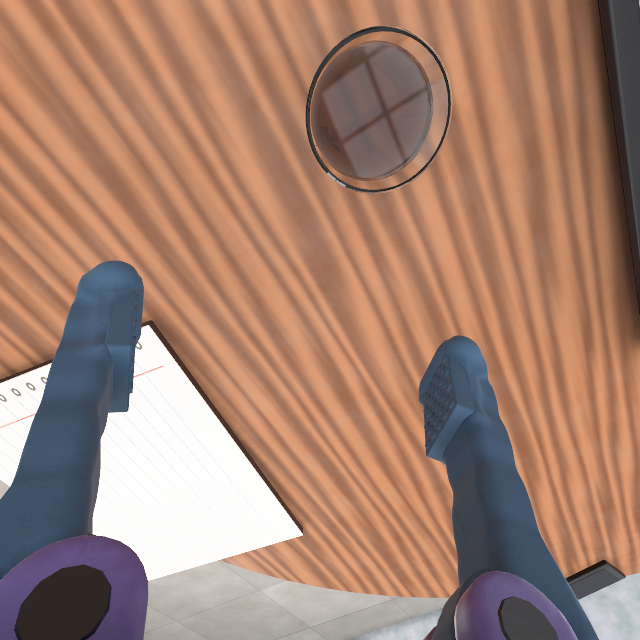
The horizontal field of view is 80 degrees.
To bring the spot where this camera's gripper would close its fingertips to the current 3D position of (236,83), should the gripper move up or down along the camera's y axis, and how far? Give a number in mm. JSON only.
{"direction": "up", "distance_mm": 168}

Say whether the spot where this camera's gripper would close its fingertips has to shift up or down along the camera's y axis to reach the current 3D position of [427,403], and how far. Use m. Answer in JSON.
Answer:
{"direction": "down", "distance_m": 0.024}

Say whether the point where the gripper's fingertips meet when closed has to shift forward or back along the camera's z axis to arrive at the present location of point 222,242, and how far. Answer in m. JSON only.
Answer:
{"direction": "forward", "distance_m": 0.182}

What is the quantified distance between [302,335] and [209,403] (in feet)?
0.41

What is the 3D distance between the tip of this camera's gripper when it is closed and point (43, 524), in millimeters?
90

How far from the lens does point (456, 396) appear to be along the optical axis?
110 millimetres

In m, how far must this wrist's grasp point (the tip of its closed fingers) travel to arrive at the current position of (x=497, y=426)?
0.07

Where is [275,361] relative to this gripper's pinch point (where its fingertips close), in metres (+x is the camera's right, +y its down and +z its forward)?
(-0.036, 0.036, 0.246)

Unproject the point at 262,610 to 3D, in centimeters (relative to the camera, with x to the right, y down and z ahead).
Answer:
(-32.3, 163.3, 214.3)

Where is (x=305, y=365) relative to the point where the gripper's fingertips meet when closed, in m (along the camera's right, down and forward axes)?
(-0.006, 0.041, 0.251)

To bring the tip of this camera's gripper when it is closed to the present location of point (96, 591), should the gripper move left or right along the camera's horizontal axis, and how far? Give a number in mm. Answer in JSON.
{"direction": "left", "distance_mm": 19}

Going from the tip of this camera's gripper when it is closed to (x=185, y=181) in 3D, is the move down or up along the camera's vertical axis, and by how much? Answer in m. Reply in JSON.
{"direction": "up", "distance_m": 0.111}

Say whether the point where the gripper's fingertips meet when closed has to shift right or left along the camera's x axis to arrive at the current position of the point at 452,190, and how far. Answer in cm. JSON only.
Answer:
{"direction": "right", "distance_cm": 11.6}

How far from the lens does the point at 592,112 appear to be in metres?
0.29

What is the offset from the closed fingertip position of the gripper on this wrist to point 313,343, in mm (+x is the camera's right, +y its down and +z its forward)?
(2, 18, 238)

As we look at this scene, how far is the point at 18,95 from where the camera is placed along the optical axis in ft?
0.84

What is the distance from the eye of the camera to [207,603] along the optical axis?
2065mm

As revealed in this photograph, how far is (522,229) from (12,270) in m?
0.43

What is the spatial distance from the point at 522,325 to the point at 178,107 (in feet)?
1.17

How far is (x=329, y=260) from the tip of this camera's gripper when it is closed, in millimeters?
205
